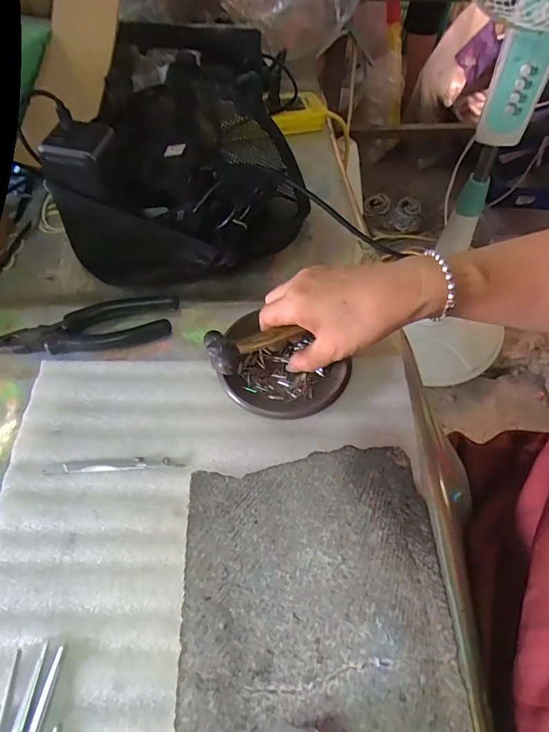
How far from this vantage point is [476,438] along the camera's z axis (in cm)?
100.9

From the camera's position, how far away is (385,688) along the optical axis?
0.751 feet

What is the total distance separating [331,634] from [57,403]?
27.6cm

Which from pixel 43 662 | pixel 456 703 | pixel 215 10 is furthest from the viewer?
pixel 215 10

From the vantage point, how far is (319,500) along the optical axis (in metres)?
0.280

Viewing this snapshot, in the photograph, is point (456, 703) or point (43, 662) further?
point (43, 662)

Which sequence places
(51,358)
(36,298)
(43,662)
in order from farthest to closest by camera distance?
1. (36,298)
2. (51,358)
3. (43,662)

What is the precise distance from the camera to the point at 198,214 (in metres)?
0.456

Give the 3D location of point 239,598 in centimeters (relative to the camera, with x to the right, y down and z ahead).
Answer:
(-2.0, 13.2, 25.0)

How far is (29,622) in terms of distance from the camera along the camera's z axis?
0.288m

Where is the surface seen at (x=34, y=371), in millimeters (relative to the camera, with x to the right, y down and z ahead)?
(-216, 5, 396)

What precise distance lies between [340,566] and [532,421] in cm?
94.3

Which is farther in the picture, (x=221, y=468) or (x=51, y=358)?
(x=51, y=358)

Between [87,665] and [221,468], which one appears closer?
[87,665]

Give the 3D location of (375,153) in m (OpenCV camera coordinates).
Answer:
(0.345, -0.723, 1.498)

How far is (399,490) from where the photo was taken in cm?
28.5

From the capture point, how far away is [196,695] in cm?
22.5

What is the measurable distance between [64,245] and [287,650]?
460mm

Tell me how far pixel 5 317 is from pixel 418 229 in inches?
43.96

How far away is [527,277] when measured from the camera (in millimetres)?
311

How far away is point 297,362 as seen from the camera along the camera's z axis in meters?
0.343

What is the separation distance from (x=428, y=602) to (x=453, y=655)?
0.088 feet

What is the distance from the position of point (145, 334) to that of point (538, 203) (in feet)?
4.625
